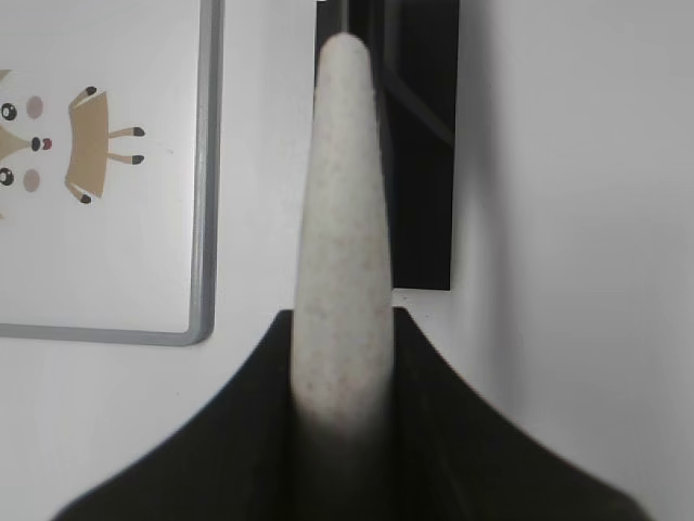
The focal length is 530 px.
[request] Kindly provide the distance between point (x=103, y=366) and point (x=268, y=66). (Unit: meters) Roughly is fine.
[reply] 0.20 m
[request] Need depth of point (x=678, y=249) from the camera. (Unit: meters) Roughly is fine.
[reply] 0.27 m
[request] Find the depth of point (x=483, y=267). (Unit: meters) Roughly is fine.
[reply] 0.29 m
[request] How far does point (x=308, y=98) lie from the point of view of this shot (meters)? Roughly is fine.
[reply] 0.30 m
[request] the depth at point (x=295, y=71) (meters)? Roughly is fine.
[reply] 0.30 m
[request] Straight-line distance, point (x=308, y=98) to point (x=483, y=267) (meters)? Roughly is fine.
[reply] 0.13 m
